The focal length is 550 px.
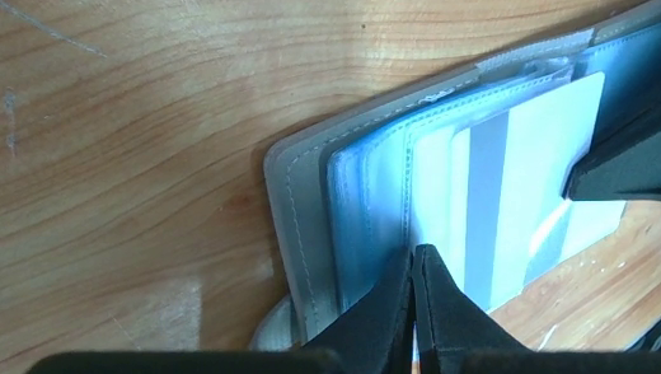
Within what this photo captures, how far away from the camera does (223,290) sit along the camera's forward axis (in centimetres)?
12.5

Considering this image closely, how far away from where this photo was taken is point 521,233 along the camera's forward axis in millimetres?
172

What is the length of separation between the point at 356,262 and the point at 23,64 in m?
0.079

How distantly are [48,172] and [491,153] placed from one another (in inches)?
3.96

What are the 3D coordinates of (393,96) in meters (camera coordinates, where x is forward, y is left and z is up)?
(0.122, -0.014, 0.020)

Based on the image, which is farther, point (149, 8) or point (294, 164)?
point (294, 164)

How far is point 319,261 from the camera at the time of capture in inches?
5.16

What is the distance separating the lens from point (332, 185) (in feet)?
0.390

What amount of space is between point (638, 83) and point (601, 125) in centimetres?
2.1

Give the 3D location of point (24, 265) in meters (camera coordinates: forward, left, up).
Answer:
(0.097, 0.049, -0.013)

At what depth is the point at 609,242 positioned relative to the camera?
0.263 m

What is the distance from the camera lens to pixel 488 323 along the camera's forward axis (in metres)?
0.087

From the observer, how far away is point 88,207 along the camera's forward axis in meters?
0.097

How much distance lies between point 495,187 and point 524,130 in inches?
0.72

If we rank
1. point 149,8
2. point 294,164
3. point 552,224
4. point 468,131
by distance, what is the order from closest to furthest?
point 149,8 → point 294,164 → point 468,131 → point 552,224

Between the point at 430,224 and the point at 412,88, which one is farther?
the point at 430,224

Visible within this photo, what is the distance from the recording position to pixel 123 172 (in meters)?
0.098

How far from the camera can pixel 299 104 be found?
0.362 ft

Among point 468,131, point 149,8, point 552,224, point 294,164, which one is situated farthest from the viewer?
point 552,224

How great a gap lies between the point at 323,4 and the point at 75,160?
0.049 meters

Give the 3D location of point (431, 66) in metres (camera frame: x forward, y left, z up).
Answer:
(0.125, -0.024, 0.028)

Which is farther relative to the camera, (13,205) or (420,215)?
(420,215)

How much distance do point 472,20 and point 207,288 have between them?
0.085m
